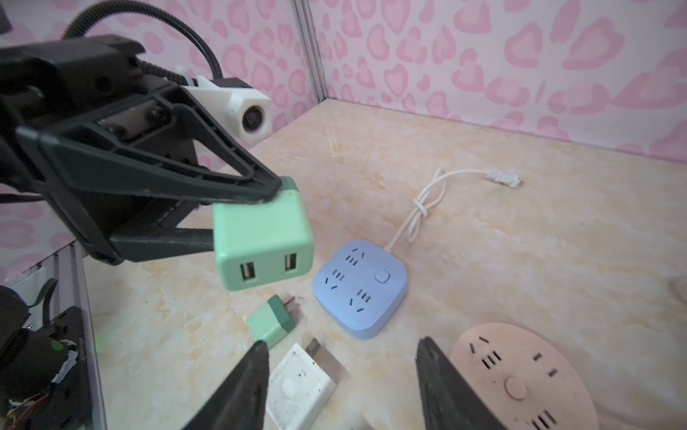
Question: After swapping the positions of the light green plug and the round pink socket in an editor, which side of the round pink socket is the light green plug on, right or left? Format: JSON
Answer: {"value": "right"}

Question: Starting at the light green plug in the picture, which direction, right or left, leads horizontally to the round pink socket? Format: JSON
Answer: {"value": "right"}

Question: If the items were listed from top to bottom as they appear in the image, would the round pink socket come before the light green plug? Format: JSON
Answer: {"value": "no"}

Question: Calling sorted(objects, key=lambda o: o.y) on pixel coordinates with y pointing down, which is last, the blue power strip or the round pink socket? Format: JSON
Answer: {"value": "the round pink socket"}

